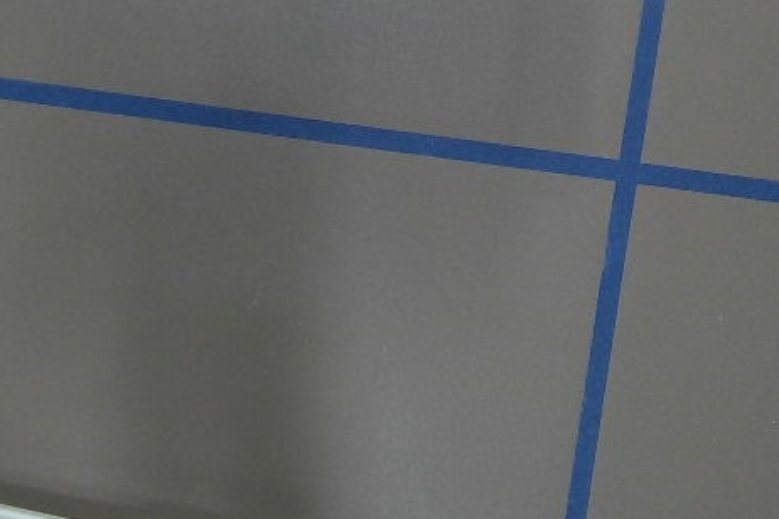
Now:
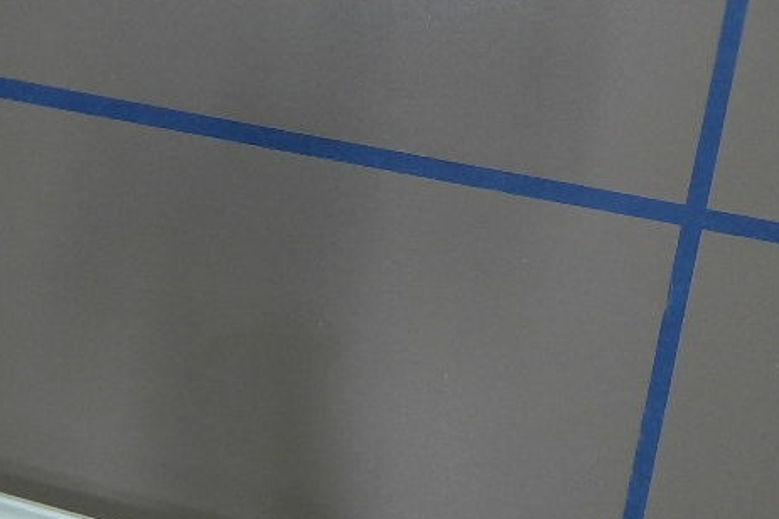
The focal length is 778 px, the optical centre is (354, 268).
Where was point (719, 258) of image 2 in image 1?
[654, 213]
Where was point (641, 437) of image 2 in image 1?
[586, 398]
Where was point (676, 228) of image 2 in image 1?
[611, 184]
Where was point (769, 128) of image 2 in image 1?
[700, 78]
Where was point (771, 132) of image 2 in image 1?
[702, 81]
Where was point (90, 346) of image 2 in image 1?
[21, 337]
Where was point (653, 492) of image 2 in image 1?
[600, 453]
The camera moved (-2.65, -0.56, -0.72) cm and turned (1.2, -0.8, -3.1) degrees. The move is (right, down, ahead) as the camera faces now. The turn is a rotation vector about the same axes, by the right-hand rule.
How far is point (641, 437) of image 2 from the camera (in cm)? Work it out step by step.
Match in image 1: (586, 398)
Lens distortion: small
Corrected for the turn = (586, 398) rotated by (-1.2, 0.8, 3.1) degrees = (591, 428)
Shift in x = 591 - 641 = -50 px
Pixels from centre = 591 - 354 = 237 px
Depth = (focal length × move right - pixels from centre × move ahead) / shift = (778 × (-2.65) - 237 × (-0.72)) / (-50) = (-2061.7 - (-170.64)) / (-50) = -1891.06 / (-50) = 37.8 cm
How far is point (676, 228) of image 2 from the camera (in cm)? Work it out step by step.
Match in image 1: (611, 184)
Lens distortion: small
Corrected for the turn = (611, 184) rotated by (-1.2, 0.8, 3.1) degrees = (626, 214)
Shift in x = 626 - 676 = -50 px
Pixels from centre = 626 - 354 = 272 px
Depth = (focal length × move right - pixels from centre × move ahead) / shift = (778 × (-2.65) - 272 × (-0.72)) / (-50) = (-2061.7 - (-195.84)) / (-50) = -1865.86 / (-50) = 37.3 cm
